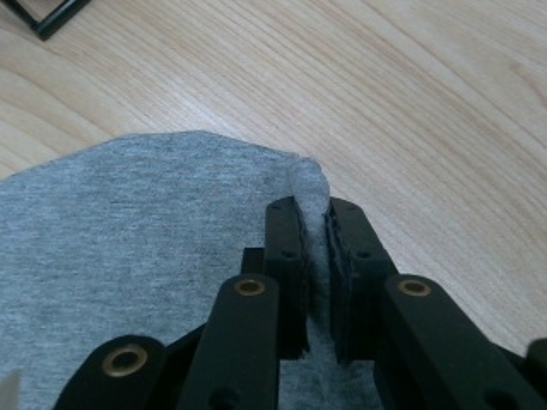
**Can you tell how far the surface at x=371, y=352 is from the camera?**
7.8 centimeters

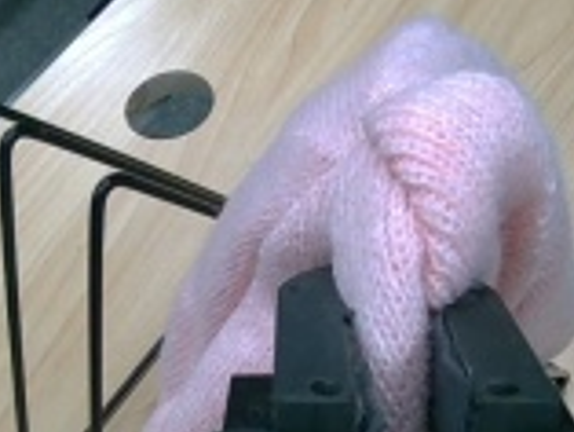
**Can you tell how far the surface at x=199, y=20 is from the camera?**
47.6 centimeters

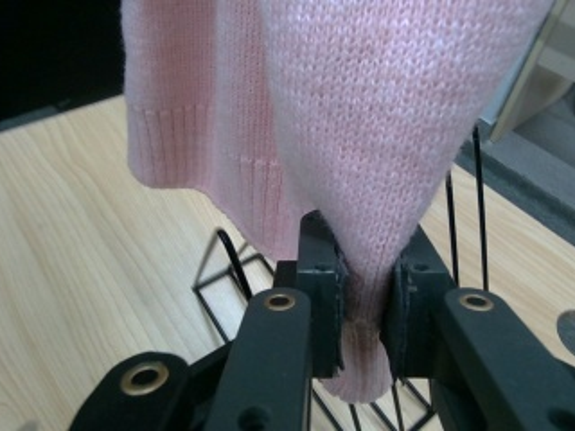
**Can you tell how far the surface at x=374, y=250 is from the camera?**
8.5 centimeters

